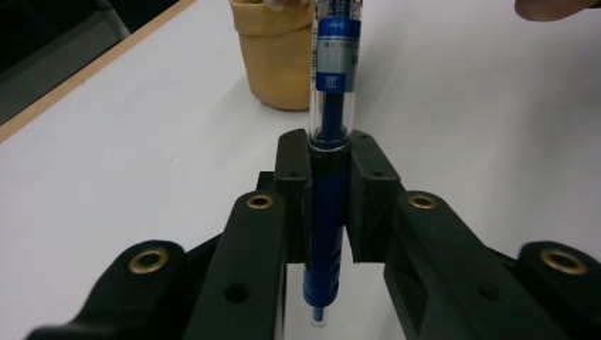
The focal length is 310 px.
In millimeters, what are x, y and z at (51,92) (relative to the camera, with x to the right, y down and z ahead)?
(-332, -103, 408)

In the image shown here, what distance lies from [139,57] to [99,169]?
185 millimetres

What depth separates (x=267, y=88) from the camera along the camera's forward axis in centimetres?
22.2

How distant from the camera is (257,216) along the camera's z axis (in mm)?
69

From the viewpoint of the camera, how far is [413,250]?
6.6 centimetres

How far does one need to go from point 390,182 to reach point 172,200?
0.167m

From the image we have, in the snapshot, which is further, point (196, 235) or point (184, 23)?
point (184, 23)

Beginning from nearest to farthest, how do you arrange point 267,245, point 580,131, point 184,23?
point 267,245 < point 580,131 < point 184,23

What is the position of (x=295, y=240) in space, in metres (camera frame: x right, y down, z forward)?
(-0.001, 0.019, 0.084)

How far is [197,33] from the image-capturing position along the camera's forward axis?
0.374 metres

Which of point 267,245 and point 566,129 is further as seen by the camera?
point 566,129

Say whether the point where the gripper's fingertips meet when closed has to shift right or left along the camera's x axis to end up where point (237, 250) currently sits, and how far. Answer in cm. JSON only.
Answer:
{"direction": "left", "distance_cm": 2.3}

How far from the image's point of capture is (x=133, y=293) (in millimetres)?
51

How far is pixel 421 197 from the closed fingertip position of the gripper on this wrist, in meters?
0.041

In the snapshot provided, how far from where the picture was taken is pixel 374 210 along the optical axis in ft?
0.264

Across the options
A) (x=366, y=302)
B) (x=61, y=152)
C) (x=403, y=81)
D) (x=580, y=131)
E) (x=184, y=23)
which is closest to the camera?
(x=366, y=302)

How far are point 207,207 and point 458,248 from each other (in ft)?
0.525

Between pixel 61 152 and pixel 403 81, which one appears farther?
pixel 61 152

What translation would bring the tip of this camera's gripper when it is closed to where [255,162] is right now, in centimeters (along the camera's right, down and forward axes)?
(-4.0, -1.2, 9.7)

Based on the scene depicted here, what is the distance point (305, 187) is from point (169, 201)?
154 millimetres

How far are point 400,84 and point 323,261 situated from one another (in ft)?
0.560

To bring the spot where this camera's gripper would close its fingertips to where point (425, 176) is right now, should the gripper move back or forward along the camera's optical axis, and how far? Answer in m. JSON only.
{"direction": "forward", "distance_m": 0.059}

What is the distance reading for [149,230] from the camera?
192 millimetres

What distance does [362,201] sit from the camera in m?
0.081

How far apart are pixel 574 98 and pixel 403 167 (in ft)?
0.372

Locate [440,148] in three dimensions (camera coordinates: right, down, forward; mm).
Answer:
(84, -13, 182)

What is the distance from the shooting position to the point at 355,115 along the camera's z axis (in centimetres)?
21.7
